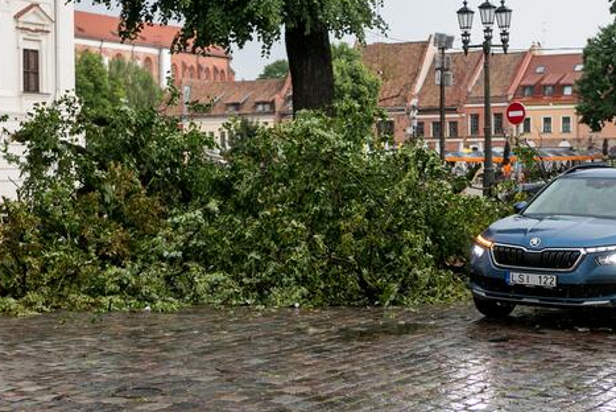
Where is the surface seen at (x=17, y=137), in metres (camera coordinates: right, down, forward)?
(-3.91, -0.92, 15.25)

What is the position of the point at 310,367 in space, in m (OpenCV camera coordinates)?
(0.02, 1.34, 9.27)

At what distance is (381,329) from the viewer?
11.5m

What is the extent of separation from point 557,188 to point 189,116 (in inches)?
233

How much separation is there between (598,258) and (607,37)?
6742cm

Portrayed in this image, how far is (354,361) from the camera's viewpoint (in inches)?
378

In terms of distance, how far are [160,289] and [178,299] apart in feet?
0.88

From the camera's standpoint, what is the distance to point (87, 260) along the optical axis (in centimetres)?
1401

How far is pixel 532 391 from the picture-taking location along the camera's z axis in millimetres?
8191

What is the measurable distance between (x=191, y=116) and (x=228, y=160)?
1.47 m

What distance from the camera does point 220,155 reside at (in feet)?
51.9

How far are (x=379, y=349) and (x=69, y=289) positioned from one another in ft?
16.7

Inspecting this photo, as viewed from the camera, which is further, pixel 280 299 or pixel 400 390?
pixel 280 299

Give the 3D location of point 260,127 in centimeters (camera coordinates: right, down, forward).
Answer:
(-64, -107, 1522)

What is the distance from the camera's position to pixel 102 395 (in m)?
8.17

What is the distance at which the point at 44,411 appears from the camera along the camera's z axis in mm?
7652

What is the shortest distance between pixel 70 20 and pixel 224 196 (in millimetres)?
31829

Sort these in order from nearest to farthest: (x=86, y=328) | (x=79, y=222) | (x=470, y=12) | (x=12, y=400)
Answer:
(x=12, y=400) → (x=86, y=328) → (x=79, y=222) → (x=470, y=12)

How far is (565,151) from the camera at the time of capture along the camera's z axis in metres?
71.5

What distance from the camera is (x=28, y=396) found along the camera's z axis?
8.14 meters

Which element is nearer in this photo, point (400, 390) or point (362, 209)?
point (400, 390)

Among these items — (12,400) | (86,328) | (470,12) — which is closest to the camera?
(12,400)

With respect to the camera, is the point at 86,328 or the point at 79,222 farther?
the point at 79,222
